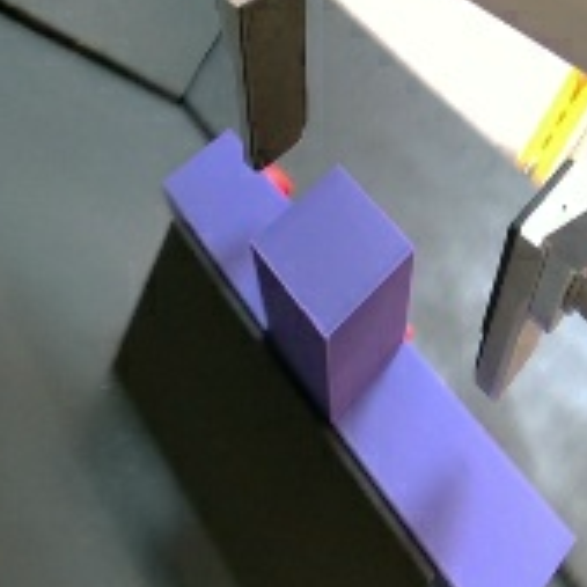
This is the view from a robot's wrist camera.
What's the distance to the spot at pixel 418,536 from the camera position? roughly 13.7 centimeters
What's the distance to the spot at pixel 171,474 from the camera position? roughly 18.1 centimeters
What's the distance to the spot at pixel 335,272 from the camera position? roughly 13.4 centimeters
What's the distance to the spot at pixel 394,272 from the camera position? roughly 13.3 centimeters
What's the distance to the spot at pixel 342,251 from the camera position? roughly 13.6 centimeters
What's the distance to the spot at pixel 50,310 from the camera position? roughly 20.3 centimeters
